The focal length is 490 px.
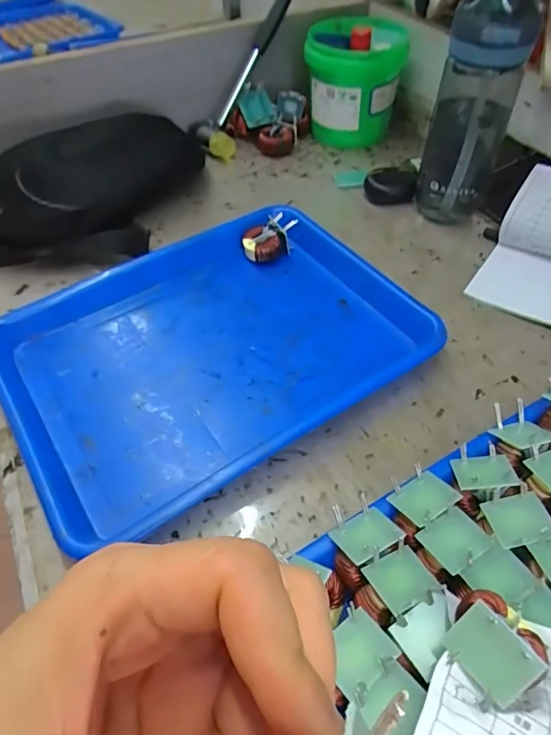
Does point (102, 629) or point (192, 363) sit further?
point (192, 363)

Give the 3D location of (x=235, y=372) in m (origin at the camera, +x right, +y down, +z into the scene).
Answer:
(-0.034, 0.004, 0.418)

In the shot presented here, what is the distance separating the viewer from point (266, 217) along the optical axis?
51.1cm

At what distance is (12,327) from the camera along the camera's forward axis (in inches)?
17.28

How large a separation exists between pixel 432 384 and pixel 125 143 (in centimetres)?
43.2

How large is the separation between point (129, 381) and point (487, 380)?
30.1cm

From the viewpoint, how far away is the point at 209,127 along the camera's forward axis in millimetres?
661

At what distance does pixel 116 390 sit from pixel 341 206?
32.7cm

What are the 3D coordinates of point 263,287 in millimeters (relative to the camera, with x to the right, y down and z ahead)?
(-12, -79, 485)

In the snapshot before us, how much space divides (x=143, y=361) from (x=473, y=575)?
0.304 meters

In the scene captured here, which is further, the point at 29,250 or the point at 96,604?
the point at 29,250

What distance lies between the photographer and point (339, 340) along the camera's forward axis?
1.426 feet

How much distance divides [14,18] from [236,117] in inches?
34.33

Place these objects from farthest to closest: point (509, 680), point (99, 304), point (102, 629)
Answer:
1. point (99, 304)
2. point (509, 680)
3. point (102, 629)

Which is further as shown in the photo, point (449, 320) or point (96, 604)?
point (449, 320)

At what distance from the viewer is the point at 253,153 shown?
25.79 inches

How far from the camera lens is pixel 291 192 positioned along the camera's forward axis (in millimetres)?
598

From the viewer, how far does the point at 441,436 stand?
1.237 ft

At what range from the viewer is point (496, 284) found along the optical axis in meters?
0.472

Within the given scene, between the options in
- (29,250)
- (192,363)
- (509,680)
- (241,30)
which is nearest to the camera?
(509,680)

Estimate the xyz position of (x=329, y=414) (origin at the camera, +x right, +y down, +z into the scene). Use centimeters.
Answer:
(3.9, 3.4, 35.7)

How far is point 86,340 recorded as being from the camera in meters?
0.455

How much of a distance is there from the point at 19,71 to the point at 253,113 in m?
0.276
